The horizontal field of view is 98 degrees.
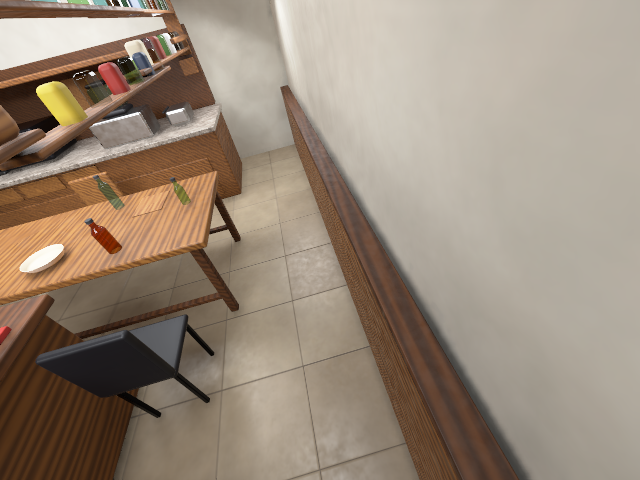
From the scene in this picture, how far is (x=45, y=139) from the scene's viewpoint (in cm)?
103.3

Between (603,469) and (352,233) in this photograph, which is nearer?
(603,469)

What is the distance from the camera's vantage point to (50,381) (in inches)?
53.89

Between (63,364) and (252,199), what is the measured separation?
8.621 feet

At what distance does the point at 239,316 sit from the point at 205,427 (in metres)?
0.765

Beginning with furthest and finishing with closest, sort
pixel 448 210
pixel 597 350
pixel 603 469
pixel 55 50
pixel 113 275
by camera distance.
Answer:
1. pixel 55 50
2. pixel 113 275
3. pixel 448 210
4. pixel 603 469
5. pixel 597 350

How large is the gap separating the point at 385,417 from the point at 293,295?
42.85 inches

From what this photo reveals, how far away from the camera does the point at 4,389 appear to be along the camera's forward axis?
118.0 centimetres

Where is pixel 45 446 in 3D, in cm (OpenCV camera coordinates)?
(-125.7, 94.6, 126.9)

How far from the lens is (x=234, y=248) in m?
2.905

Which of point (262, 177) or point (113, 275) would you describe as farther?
point (262, 177)

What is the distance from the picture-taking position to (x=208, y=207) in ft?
6.757

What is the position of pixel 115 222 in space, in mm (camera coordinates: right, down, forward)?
(-1597, -137, 2164)

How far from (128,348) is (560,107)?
1585mm

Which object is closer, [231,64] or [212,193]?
[212,193]

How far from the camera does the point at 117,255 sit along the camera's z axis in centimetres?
181.4

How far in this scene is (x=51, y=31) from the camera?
130.34 inches

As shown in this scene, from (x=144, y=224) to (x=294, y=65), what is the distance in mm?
2071

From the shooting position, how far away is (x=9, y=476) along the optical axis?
111.6 cm

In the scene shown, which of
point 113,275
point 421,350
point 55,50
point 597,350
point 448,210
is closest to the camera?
point 597,350

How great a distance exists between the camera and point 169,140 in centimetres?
309.7

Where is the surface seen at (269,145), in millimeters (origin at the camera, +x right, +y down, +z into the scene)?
(-850, -1590, 4664)

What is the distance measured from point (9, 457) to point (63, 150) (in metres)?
3.575
